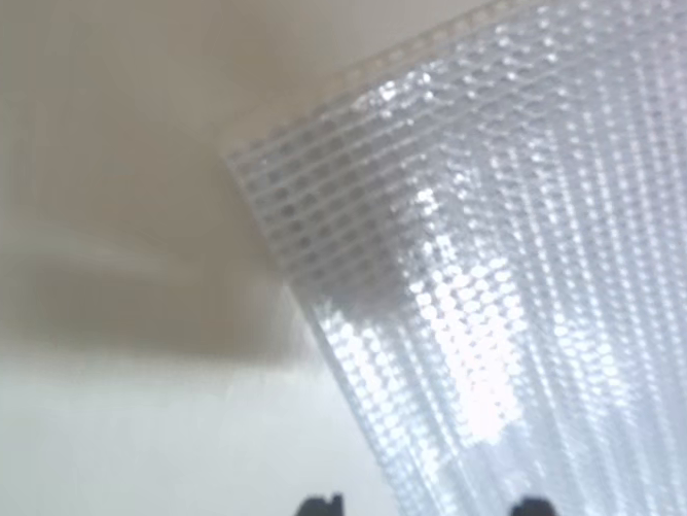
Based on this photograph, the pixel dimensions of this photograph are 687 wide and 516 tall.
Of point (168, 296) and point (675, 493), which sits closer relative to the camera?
point (168, 296)

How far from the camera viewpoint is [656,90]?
0.338 feet

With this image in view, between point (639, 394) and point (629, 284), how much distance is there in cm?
2.5

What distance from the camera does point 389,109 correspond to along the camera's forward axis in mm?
100

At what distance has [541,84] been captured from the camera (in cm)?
10.1

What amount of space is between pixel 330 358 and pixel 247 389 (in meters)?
0.014

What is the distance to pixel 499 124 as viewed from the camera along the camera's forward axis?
0.103 meters

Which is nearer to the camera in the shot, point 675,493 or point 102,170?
point 102,170

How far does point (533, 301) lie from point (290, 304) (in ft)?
0.138

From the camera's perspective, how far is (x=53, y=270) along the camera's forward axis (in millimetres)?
105

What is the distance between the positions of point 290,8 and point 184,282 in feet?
0.139

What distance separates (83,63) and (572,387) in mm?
99

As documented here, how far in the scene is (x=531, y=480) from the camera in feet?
0.464

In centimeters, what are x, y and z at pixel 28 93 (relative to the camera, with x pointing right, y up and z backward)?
(-4.0, 2.0, -9.2)

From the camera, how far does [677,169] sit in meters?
0.111

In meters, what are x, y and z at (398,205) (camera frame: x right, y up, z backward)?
(0.009, 0.008, -0.108)

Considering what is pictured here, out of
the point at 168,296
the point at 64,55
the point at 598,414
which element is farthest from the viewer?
the point at 598,414

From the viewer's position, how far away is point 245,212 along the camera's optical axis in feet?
0.346

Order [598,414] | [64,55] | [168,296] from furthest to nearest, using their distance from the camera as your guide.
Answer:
[598,414] > [168,296] > [64,55]

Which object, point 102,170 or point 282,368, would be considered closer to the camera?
point 102,170

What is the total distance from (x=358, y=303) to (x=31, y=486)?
0.187ft

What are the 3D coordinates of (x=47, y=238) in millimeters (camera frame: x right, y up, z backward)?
(-40, 3, -102)

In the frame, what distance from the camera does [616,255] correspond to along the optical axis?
4.66 inches
